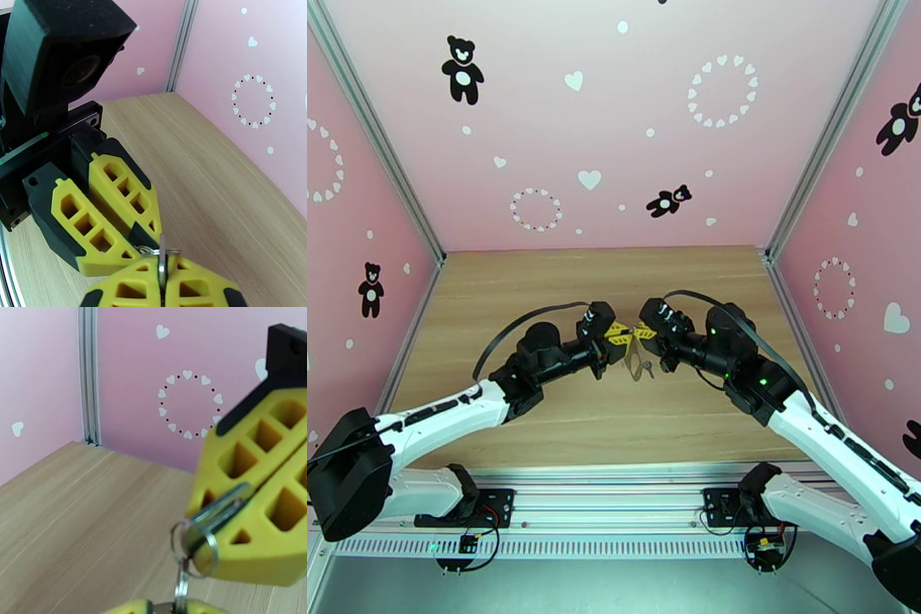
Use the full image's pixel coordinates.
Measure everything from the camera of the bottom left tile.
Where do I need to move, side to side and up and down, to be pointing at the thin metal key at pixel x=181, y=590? Right by 0.3 centimetres / up by 1.0 centimetres.
